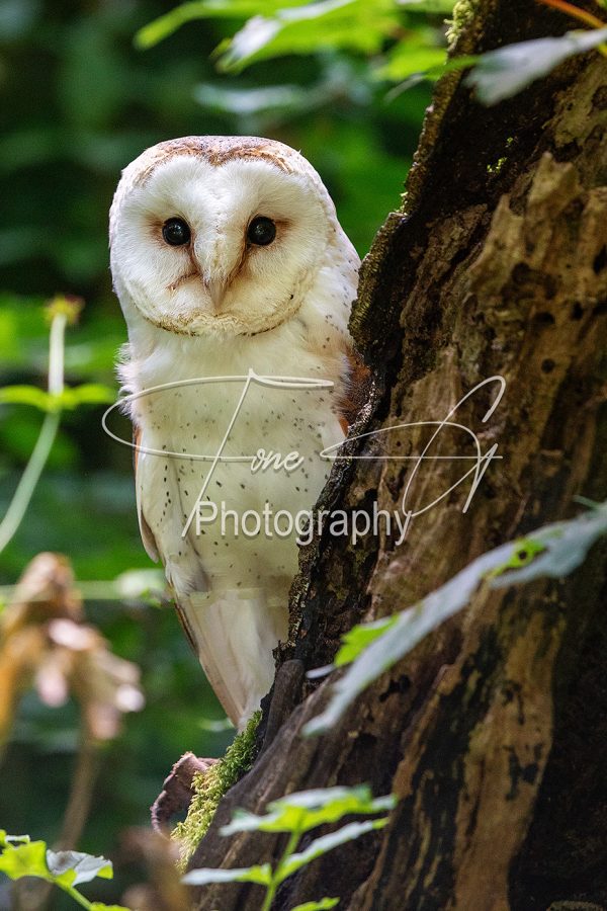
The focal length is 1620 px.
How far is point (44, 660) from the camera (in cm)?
90.0
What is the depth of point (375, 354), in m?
1.075
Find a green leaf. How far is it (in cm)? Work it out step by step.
Location: (310, 811)
Edges: (223, 827), (388, 795)
Size in the image = √((388 − 223)² + (827 − 795)²) = 168 px
True size ≈ 8.5 cm
Distance = focal length × true size ÷ size in the image = 1620 × 8.5 ÷ 168 = 82.0 cm
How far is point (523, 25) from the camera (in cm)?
101.0
